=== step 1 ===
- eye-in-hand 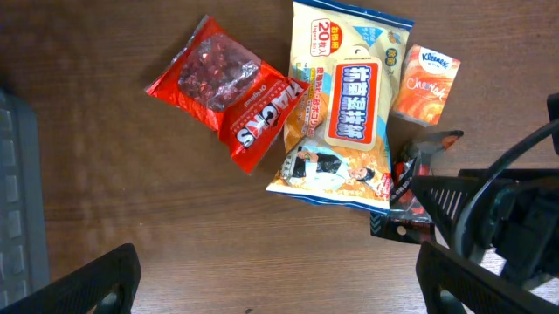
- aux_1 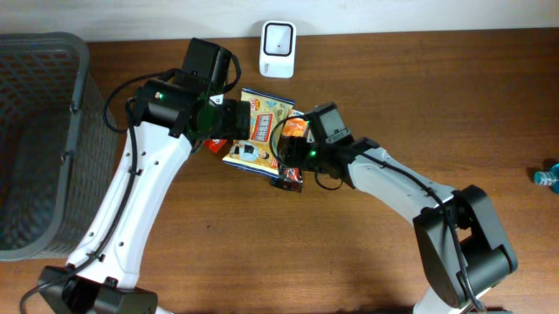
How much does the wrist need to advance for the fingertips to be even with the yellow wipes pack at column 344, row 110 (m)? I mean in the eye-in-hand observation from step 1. 0.213
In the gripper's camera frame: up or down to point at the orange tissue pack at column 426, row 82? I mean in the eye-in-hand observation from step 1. up
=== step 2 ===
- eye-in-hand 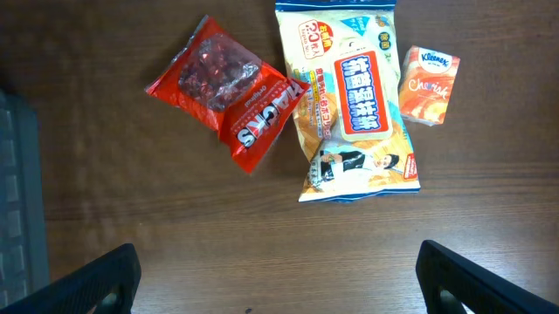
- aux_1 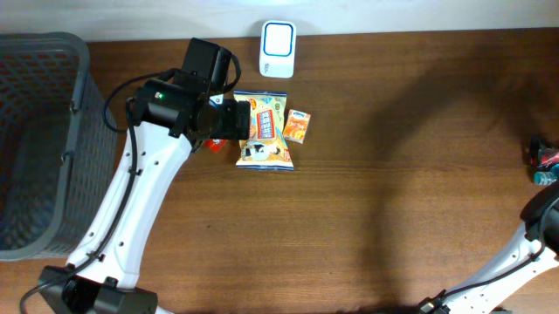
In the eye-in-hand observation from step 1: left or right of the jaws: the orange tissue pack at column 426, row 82 right
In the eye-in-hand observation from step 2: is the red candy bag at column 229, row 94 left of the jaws yep
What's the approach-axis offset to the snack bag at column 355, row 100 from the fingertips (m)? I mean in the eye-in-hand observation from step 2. 0.217
